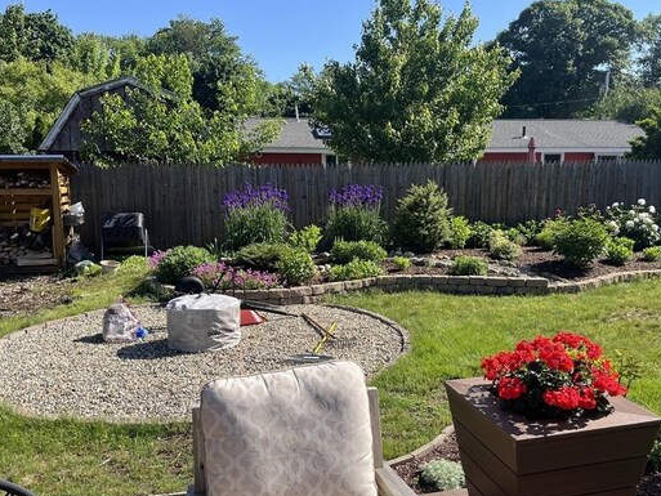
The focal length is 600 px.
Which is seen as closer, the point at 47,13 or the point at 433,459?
the point at 433,459

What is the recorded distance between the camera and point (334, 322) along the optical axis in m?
6.37

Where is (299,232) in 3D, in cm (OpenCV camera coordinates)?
(-51, -25, 989)

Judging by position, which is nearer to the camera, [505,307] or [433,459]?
[433,459]

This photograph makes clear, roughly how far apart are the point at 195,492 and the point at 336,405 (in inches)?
23.6

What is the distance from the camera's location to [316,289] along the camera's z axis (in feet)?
24.7

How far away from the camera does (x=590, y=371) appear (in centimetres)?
243

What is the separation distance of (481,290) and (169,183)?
6.18 m

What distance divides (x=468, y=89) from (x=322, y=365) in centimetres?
1480

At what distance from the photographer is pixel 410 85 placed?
16.1m

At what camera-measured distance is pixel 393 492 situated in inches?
84.0

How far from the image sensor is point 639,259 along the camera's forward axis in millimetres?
8965

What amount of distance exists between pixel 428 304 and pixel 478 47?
11933 millimetres

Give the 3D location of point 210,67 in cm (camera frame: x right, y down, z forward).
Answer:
(-476, -718, 2425)

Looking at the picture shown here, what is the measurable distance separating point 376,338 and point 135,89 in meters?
10.8

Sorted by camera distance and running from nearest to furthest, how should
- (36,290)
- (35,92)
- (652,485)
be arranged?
(652,485), (36,290), (35,92)

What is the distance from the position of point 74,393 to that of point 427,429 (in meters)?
2.71

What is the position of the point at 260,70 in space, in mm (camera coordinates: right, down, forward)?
(-4185, -10758, 36688)

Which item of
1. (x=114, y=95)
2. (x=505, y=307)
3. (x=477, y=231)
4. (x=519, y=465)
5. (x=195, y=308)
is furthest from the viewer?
(x=114, y=95)

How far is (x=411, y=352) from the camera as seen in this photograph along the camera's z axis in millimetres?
5269

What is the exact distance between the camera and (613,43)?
4592 cm

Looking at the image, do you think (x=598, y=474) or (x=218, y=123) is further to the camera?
(x=218, y=123)

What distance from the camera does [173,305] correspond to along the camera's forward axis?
18.2 feet
